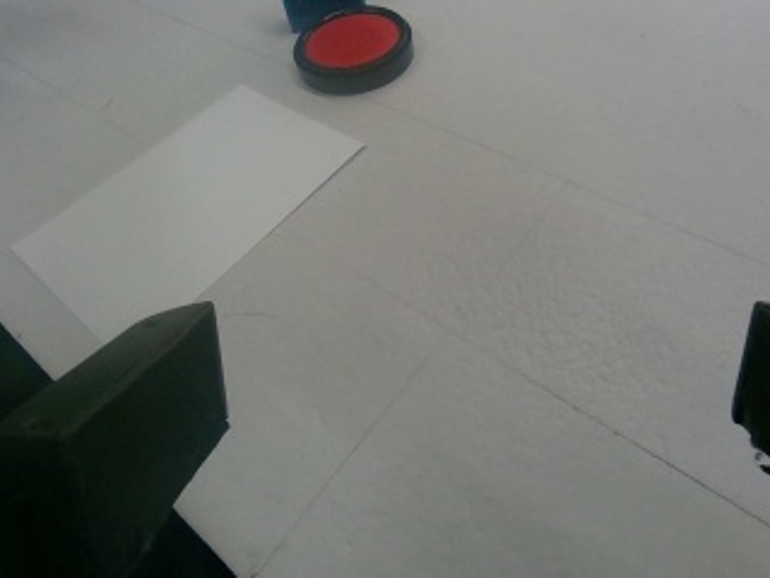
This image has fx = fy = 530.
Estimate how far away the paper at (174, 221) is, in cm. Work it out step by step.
Physical size ≈ 14.6 cm
Edge pixels: (65, 300), (314, 122)
Size in pixels = √((314 − 65)² + (300 − 122)²) = 306 px
Depth = focal length × physical size / size in pixels = 530 × 14.6 / 306 = 25.3 cm
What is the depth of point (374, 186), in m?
0.250
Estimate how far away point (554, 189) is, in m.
0.236
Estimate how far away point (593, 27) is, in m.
0.299
